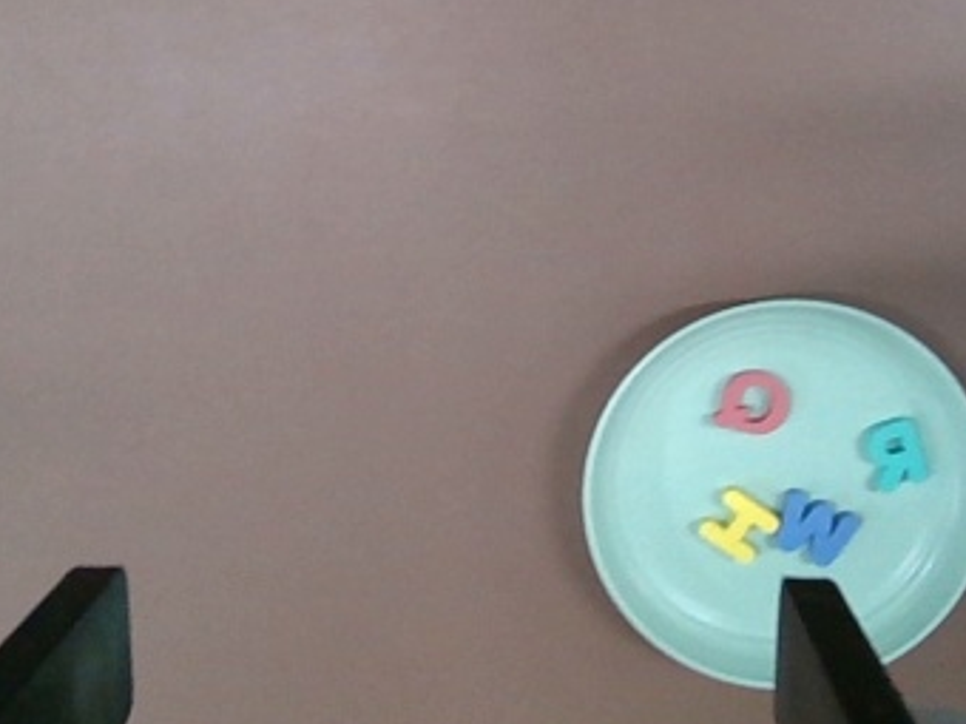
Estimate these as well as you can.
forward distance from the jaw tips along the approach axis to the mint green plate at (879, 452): 38 centimetres
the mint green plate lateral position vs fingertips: 19 centimetres right
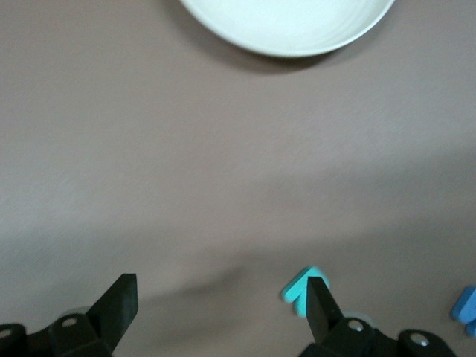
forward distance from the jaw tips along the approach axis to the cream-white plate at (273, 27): 9 centimetres
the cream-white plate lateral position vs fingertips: 4 centimetres right
